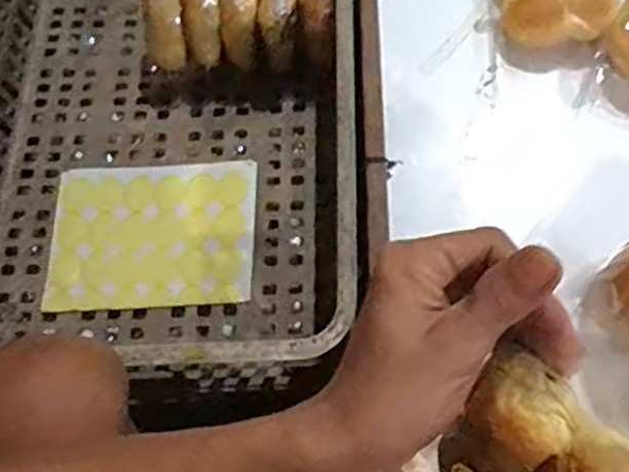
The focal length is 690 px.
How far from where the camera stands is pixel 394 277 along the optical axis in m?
0.29

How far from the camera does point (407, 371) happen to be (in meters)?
0.28

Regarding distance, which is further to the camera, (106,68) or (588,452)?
(106,68)

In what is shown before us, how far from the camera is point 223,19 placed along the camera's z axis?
78.2cm

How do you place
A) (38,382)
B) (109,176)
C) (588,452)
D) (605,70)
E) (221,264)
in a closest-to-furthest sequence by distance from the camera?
(588,452)
(38,382)
(605,70)
(221,264)
(109,176)

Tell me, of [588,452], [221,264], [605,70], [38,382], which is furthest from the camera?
[221,264]

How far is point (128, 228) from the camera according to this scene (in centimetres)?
79.0

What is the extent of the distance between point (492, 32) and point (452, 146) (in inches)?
4.99

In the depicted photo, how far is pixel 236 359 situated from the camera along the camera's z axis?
1.876 feet

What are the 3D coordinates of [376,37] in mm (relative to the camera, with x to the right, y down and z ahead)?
(60, -187, 647)

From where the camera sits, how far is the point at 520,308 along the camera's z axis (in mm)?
266

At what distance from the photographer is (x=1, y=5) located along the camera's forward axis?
2.786ft

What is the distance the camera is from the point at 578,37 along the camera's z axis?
0.60m

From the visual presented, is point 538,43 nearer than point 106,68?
Yes

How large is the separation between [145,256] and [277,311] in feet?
0.53

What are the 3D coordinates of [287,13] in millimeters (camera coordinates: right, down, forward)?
(-28, -245, 762)

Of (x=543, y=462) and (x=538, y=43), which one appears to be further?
(x=538, y=43)

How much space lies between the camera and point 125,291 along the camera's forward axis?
0.76 m

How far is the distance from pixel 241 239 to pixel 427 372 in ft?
1.67

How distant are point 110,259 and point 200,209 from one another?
0.11 meters

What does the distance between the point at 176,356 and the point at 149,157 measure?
0.34 metres

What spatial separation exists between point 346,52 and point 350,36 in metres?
0.02

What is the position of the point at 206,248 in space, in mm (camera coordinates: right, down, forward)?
(-116, 14, 768)
